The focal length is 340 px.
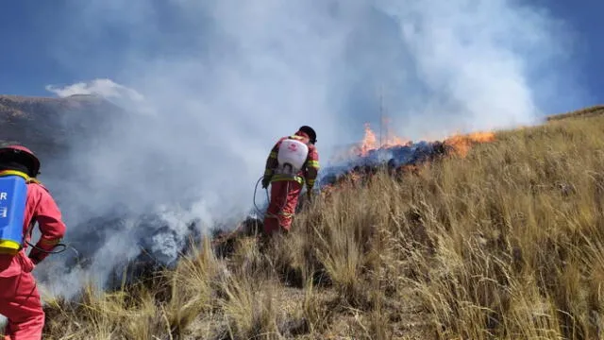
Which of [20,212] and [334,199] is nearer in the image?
[20,212]

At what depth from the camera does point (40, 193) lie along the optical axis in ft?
10.9

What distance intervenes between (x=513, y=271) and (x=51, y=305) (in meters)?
4.40

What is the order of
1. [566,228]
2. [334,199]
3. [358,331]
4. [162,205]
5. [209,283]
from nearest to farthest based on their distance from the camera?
1. [358,331]
2. [566,228]
3. [209,283]
4. [334,199]
5. [162,205]

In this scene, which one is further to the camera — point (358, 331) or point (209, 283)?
point (209, 283)

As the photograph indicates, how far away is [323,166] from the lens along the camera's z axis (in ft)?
40.3

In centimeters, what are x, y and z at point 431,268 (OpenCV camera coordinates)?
(99, 75, 261)

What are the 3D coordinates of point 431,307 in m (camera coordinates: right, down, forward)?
(0.89, 0.94, 2.34)

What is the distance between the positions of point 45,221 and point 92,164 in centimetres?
1727

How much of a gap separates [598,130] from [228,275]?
9119mm

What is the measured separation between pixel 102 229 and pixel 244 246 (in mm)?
5406

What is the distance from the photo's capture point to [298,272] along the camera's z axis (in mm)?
3713

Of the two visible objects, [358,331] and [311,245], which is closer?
[358,331]

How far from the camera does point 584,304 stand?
6.62 feet

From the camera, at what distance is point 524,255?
8.39ft

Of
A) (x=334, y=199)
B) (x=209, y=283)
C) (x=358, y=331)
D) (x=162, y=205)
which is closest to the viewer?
(x=358, y=331)

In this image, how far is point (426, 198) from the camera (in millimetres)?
4633

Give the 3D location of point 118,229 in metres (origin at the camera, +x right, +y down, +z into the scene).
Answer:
(-4.27, 1.39, 7.98)

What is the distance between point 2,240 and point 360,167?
8.01 m

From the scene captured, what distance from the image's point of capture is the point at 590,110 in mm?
21062

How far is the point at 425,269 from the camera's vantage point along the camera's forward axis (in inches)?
115

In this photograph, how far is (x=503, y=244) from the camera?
2953 mm

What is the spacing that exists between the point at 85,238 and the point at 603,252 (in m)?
9.19
